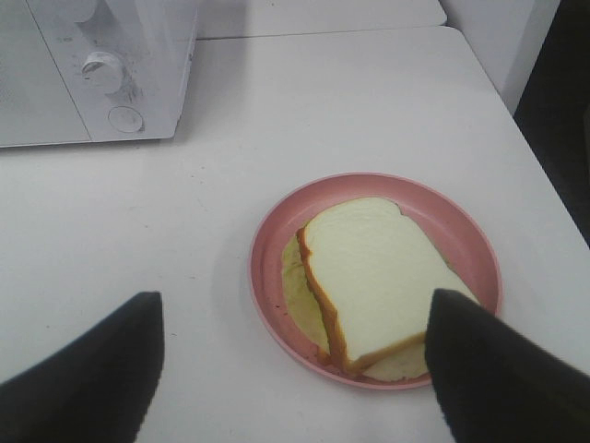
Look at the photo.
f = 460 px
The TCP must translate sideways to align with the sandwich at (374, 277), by 6.5 centimetres right.
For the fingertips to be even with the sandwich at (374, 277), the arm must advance 20.6 centimetres.
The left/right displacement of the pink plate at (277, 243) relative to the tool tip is 1.0 centimetres left.
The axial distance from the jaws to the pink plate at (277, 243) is 28.3 centimetres.
